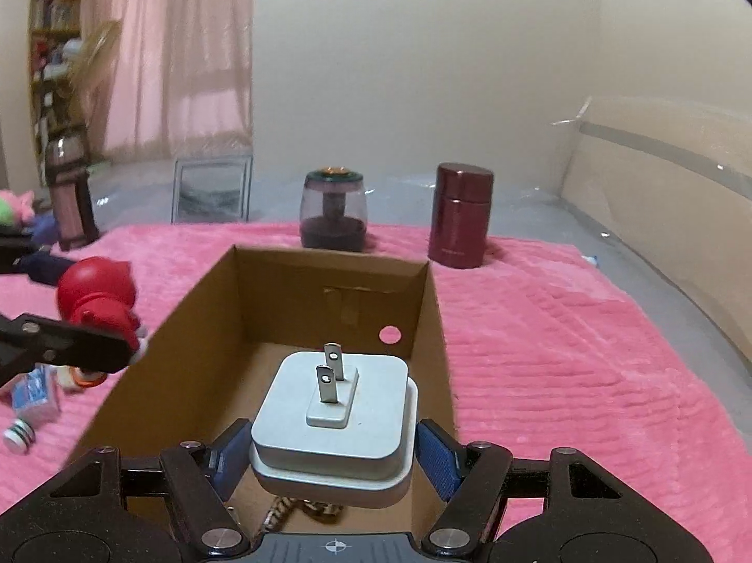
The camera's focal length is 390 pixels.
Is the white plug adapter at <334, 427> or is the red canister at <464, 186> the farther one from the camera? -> red canister
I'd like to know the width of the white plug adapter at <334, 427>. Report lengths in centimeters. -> 5.3
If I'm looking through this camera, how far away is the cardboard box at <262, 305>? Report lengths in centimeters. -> 44.8
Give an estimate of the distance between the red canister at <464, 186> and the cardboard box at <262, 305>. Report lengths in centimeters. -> 43.6
